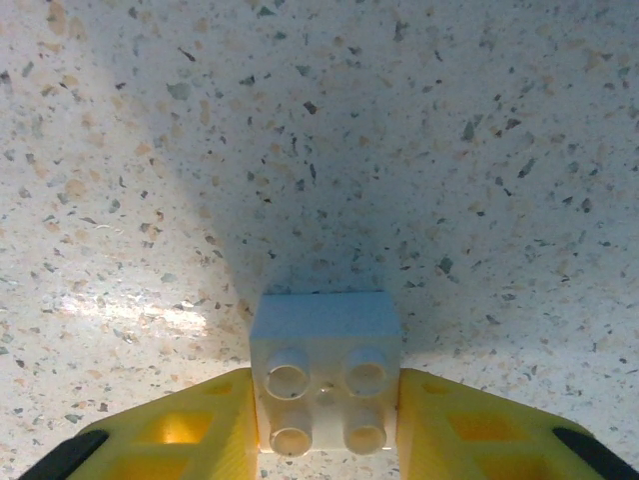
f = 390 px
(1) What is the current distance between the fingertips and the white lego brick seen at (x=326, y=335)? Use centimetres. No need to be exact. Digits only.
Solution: 2
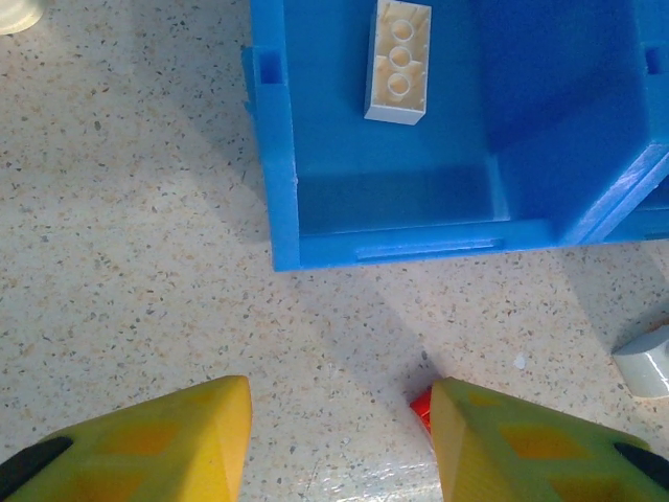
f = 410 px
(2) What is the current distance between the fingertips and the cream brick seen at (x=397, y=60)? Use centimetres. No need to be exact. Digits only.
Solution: 20
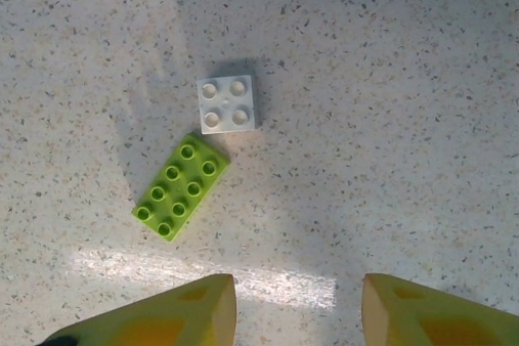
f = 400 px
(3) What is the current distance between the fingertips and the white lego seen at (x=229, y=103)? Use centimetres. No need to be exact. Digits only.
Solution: 15
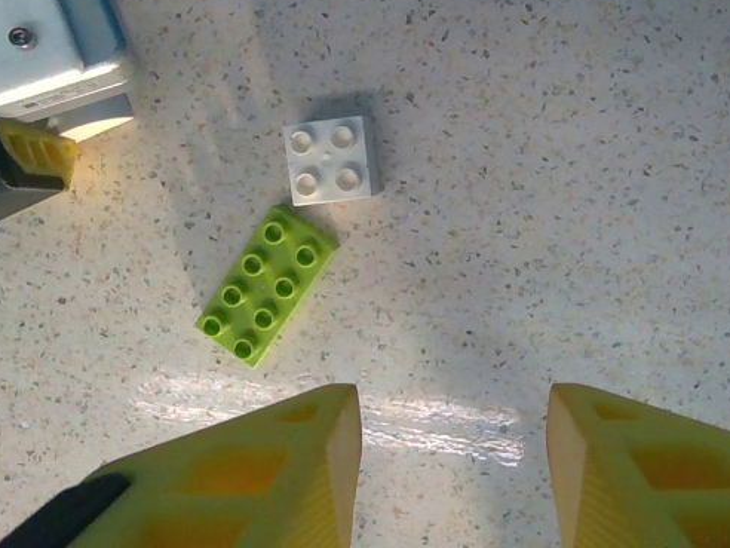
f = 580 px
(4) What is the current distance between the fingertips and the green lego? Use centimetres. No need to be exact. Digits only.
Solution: 16
